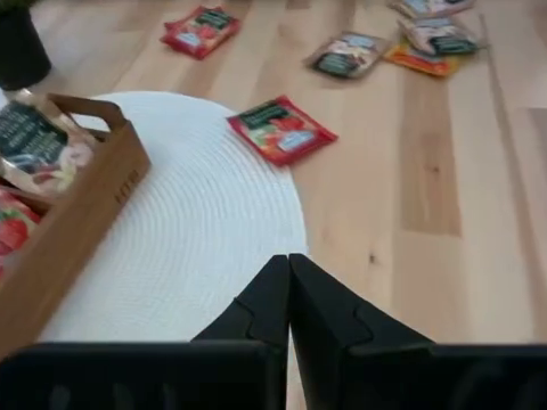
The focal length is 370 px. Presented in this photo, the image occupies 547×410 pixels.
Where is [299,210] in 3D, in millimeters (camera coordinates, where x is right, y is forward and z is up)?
(19, 275, -4)

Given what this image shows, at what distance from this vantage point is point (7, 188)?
0.776 feet

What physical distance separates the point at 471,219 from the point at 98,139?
0.286 meters

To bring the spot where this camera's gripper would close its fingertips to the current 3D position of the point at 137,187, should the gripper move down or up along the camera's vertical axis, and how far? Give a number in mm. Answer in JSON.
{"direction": "up", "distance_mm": 35}

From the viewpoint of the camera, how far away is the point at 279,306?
7.2cm

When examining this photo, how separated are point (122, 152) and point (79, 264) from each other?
90mm

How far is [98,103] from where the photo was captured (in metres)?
0.272

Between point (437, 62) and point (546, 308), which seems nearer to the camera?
point (546, 308)

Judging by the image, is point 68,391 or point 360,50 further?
point 360,50

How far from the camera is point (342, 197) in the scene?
0.280 m

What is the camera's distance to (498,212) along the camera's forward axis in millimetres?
261

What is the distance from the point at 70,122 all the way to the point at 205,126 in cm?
11.3

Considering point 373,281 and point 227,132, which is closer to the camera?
point 373,281

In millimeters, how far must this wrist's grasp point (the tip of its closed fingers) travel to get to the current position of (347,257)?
149

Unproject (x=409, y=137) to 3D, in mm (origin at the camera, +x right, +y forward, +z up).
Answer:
(112, 310, 56)

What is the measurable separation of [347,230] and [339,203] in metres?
0.024

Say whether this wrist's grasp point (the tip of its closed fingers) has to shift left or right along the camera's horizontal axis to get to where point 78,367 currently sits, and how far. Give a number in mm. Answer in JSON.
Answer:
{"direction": "left", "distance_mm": 24}

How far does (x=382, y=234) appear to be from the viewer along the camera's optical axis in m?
0.260

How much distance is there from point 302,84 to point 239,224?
0.171m

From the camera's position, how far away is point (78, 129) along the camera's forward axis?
0.281 meters

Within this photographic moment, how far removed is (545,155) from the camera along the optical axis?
28.7cm

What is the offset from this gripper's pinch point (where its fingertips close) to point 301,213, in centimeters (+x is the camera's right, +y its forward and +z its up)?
(1.5, 16.3, 1.4)

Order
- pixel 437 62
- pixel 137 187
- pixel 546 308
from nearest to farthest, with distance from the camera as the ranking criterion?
pixel 546 308 → pixel 137 187 → pixel 437 62

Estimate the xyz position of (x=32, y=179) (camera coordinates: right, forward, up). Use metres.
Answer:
(-0.169, 0.250, 0.018)

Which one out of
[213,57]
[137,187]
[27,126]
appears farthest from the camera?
[213,57]

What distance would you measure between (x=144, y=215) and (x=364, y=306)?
242 mm

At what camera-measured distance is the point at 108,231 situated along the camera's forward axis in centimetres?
27.6
